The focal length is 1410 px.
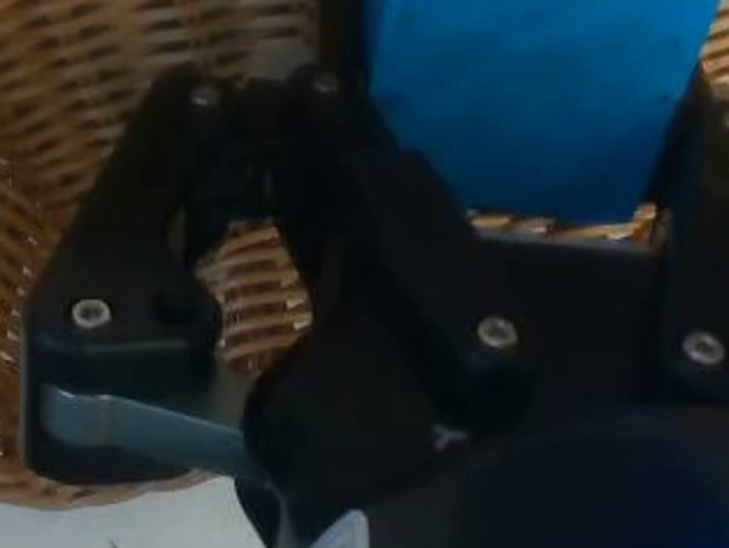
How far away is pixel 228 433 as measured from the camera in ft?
0.491

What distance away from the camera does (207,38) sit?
29.5 centimetres

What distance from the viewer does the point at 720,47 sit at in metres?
0.308

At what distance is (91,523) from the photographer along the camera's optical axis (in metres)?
0.422

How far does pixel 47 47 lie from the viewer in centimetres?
29.4

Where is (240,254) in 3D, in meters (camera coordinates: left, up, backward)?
(0.029, 0.005, -0.323)

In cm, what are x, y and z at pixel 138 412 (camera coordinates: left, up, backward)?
(2.4, -1.5, -15.0)

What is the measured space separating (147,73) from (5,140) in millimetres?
37

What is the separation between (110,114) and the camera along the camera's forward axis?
30.6cm

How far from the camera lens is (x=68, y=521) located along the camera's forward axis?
421 millimetres

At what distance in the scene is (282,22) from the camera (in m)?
0.293

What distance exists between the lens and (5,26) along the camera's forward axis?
28.9 cm

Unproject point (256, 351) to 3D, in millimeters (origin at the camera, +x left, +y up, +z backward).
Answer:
(25, -18, -333)
